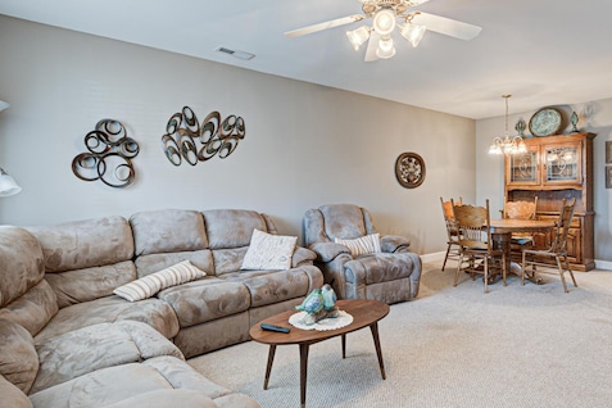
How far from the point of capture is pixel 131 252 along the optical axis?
3202 millimetres

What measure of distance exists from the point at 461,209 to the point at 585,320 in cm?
162

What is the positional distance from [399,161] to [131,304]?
13.9 ft

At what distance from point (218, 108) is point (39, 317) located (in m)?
2.47

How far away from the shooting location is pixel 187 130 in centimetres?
380

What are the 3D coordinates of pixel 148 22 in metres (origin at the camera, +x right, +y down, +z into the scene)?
(-1.25, -1.45, 3.01)

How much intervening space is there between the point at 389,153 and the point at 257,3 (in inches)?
136

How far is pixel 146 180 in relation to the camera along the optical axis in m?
3.62

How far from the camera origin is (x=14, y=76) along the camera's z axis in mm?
3001

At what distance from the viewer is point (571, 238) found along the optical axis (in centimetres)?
543

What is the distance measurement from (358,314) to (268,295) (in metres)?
0.99

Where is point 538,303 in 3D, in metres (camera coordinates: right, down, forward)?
(2.41, 1.02, 3.97)

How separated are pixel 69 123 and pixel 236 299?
2.02m

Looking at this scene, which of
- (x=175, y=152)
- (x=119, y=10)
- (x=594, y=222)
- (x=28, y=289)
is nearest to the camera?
(x=28, y=289)

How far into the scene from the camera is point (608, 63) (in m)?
3.78

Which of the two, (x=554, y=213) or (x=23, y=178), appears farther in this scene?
(x=554, y=213)

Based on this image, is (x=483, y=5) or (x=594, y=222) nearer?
(x=483, y=5)

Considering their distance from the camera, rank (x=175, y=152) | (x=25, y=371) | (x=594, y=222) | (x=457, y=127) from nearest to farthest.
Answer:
1. (x=25, y=371)
2. (x=175, y=152)
3. (x=594, y=222)
4. (x=457, y=127)

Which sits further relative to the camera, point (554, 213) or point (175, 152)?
point (554, 213)

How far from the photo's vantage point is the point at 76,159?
326 cm

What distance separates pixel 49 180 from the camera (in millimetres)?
3174

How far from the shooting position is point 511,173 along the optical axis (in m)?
6.21

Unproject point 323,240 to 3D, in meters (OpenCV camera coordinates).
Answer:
(0.21, 0.41, 4.39)
